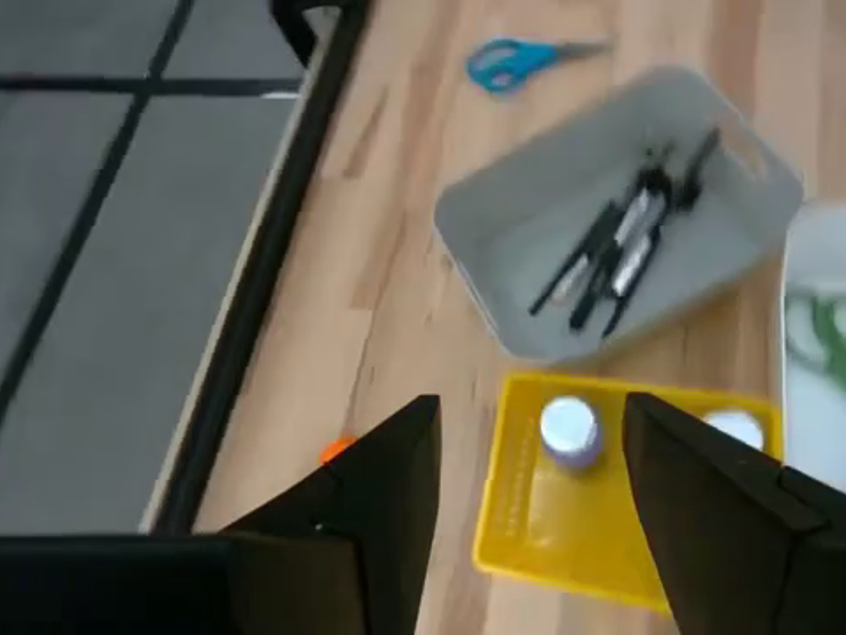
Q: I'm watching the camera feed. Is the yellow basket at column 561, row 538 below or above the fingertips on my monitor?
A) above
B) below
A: B) below
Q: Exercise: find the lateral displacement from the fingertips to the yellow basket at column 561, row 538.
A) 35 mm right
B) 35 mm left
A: A) 35 mm right
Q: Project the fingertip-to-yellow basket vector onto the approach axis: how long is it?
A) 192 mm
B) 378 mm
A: A) 192 mm
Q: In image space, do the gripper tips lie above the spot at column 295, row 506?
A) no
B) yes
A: B) yes
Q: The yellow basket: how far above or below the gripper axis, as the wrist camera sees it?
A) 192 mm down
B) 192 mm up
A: A) 192 mm down
